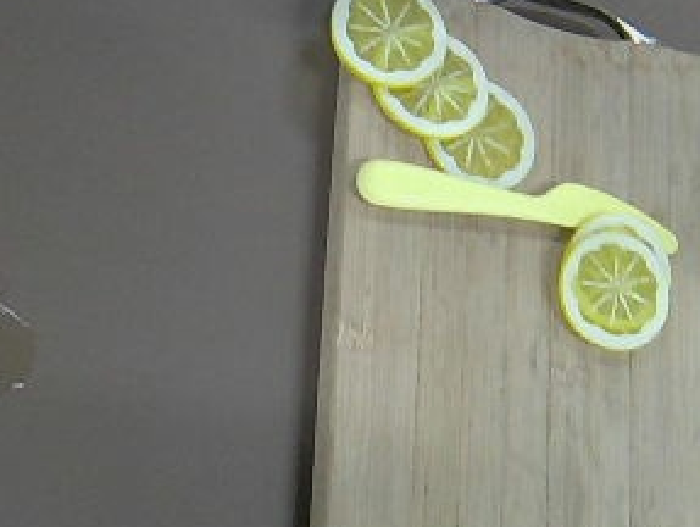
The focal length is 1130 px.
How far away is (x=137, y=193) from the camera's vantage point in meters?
0.508

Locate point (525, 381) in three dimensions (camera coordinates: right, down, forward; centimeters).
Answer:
(8.1, 5.6, 53.9)

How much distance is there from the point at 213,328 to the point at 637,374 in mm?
209

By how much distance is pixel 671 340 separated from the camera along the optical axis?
1.899ft

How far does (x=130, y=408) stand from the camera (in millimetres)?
477

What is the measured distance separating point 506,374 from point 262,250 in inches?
5.02

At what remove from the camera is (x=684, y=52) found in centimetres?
65.3

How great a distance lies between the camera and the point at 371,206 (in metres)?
0.534

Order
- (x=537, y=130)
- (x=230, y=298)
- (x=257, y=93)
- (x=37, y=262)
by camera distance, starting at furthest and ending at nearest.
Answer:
(x=537, y=130) → (x=257, y=93) → (x=230, y=298) → (x=37, y=262)

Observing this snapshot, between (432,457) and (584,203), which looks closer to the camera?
(432,457)

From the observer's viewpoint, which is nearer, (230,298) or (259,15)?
(230,298)

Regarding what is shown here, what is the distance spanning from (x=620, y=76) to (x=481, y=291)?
5.85 inches

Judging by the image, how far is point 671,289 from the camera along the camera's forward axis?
58.8 centimetres

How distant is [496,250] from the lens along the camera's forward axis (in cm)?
55.4

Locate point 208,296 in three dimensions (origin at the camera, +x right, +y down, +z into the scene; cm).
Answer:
(-6.4, 1.5, 50.7)

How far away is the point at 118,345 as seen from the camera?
1.586 feet

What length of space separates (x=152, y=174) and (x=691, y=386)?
28.2 cm

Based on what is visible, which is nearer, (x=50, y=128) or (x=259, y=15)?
(x=50, y=128)

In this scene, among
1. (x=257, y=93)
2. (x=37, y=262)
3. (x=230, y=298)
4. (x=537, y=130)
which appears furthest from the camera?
(x=537, y=130)

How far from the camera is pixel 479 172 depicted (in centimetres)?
55.6

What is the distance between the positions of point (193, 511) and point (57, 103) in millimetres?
193

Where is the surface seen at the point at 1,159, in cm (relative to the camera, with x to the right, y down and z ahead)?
(-15.3, -4.6, 48.7)

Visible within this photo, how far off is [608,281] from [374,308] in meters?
0.120
